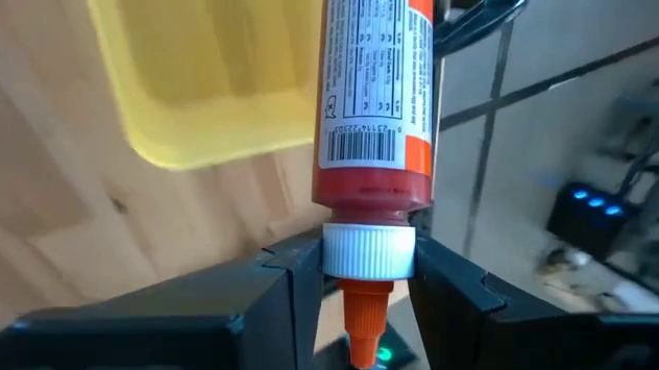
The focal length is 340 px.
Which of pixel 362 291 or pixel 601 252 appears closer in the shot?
pixel 362 291

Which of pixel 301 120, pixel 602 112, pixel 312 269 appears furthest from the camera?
pixel 602 112

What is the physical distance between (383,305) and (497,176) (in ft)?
7.53

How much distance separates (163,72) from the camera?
0.19 m

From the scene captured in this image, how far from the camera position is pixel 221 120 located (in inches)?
8.47

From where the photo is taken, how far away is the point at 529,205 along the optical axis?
8.461 ft

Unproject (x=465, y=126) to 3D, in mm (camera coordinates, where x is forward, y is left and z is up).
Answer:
(1713, -697, 299)

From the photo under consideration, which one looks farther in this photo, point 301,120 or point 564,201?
point 564,201

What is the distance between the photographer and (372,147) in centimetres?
8.6

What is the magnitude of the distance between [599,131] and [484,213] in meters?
1.24

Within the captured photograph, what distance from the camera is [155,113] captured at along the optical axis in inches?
7.72

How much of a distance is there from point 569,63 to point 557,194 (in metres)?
1.24

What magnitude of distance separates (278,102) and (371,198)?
0.16 meters

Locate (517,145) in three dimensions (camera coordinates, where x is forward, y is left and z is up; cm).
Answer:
(206.7, -117.0, 24.6)

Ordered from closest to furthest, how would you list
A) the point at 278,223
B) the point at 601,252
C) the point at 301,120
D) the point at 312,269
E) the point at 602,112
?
1. the point at 312,269
2. the point at 301,120
3. the point at 278,223
4. the point at 602,112
5. the point at 601,252

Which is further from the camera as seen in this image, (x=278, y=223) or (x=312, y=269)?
(x=278, y=223)

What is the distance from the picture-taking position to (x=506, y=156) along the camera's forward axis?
2063 mm

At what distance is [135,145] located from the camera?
197 millimetres

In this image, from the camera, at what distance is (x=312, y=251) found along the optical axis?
85 millimetres

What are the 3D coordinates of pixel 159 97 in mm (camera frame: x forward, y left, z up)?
(193, 97, 50)

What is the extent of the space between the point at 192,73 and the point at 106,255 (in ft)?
0.43

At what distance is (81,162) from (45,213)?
37mm

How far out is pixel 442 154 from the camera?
5.665 ft
